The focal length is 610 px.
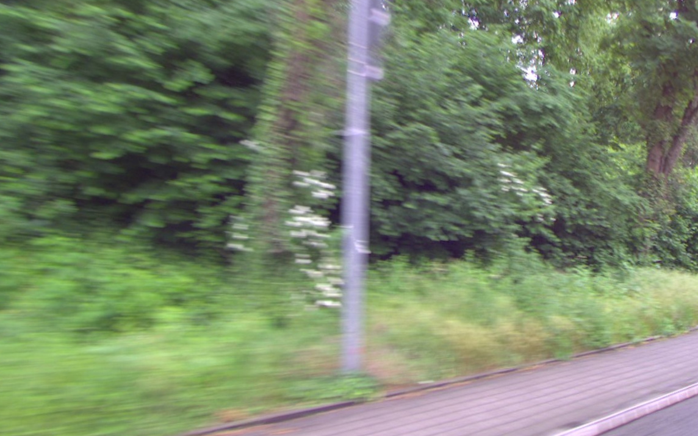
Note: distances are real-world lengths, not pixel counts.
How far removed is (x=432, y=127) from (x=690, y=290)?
6.49 meters

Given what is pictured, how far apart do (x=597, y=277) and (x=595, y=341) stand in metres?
5.76

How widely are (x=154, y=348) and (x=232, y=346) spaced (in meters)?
0.91

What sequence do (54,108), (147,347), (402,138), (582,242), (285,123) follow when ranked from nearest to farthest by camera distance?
(147,347) < (285,123) < (54,108) < (402,138) < (582,242)

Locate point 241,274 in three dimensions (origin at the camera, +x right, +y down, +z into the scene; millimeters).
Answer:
(-1397, 724, 8099)

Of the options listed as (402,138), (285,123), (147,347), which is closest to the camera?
(147,347)

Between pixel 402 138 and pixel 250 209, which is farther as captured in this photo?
pixel 402 138

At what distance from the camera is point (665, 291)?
1155cm

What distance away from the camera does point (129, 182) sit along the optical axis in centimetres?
964

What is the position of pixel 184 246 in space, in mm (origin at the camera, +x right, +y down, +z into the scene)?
(-2540, 441, 9638)

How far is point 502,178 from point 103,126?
268 inches

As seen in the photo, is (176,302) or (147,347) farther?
(176,302)

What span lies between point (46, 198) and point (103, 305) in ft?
11.3

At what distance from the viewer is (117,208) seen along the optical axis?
9.39 m

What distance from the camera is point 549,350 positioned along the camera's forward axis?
744 centimetres

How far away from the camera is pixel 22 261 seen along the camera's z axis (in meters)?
8.25

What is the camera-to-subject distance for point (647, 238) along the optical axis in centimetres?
1708

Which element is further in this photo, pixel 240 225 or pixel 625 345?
pixel 625 345

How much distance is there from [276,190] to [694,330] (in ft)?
25.3

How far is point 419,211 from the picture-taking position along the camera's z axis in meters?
10.8

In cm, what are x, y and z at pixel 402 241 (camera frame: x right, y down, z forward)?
(103, 44, 1141)

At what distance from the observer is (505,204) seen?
11331mm

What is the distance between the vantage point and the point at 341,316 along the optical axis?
706 cm
